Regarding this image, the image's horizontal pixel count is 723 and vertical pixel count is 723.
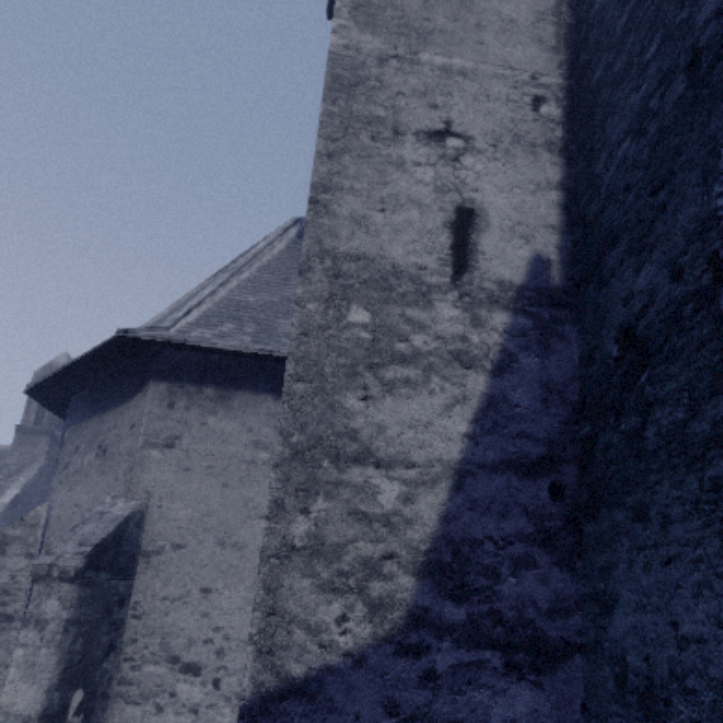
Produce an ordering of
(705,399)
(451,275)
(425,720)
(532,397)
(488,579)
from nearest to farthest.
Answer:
(705,399) < (425,720) < (488,579) < (532,397) < (451,275)

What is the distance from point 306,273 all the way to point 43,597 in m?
5.21

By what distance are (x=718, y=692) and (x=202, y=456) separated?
723 cm

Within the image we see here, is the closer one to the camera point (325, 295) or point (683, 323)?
point (683, 323)

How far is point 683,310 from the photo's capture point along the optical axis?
355 cm

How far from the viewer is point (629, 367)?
13.4 ft

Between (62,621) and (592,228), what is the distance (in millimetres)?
7029

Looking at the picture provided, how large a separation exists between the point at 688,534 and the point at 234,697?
256 inches

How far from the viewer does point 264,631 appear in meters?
3.93

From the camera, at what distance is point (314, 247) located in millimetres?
5270

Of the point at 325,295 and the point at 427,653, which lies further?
the point at 325,295

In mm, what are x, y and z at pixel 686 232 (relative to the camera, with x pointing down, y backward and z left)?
(-770, -3672, -2011)

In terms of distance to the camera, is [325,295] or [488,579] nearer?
[488,579]

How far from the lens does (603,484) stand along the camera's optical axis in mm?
4176

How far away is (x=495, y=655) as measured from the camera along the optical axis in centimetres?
397

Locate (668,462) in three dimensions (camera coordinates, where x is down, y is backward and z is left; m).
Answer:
(0.62, -3.40, -1.85)

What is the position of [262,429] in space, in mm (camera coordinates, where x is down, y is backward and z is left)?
(1055, -8839, 1440)

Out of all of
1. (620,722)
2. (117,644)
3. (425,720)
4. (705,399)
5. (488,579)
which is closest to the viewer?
(705,399)

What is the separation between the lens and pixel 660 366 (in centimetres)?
369

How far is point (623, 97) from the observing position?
5027 mm

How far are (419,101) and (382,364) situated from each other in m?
2.77

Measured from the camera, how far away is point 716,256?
10.9 ft

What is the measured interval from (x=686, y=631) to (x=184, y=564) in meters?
6.70
